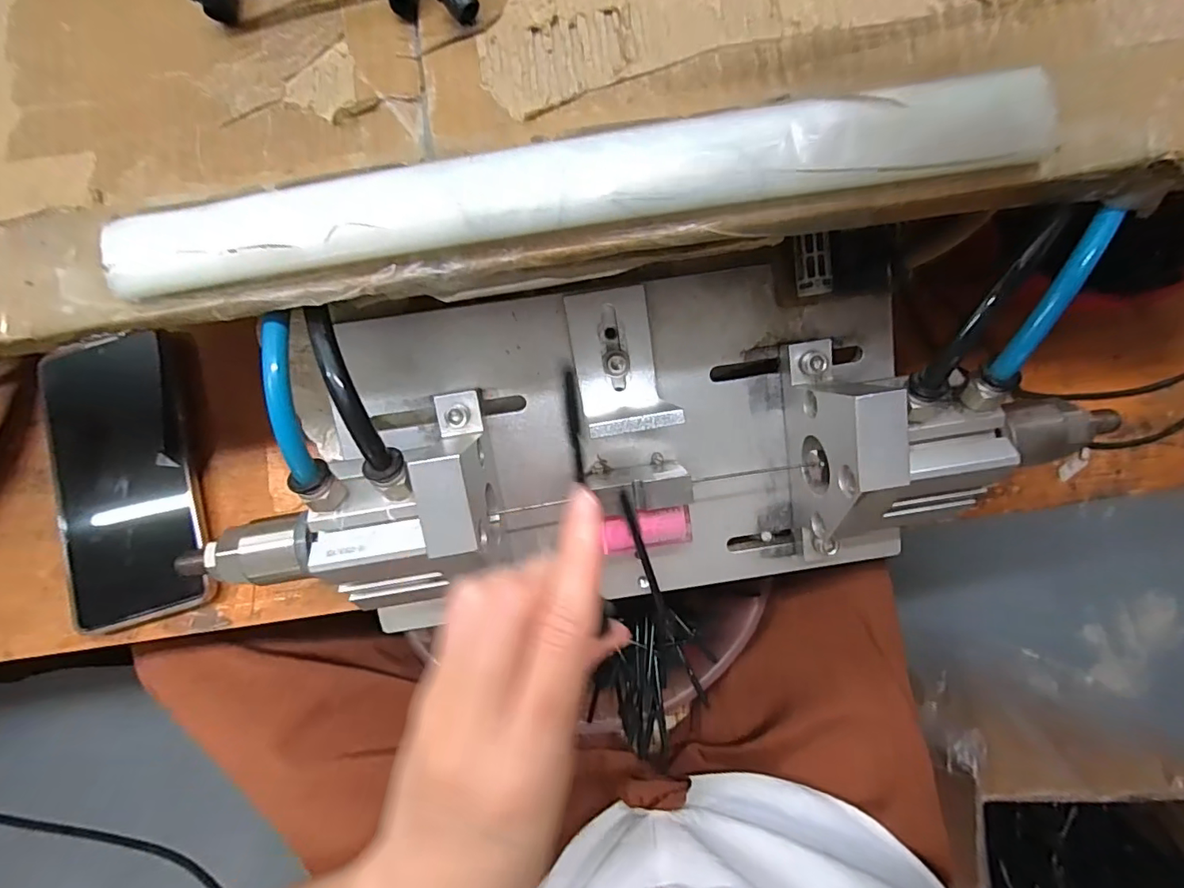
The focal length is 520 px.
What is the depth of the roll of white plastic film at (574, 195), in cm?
16.1
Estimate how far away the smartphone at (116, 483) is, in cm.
29.3
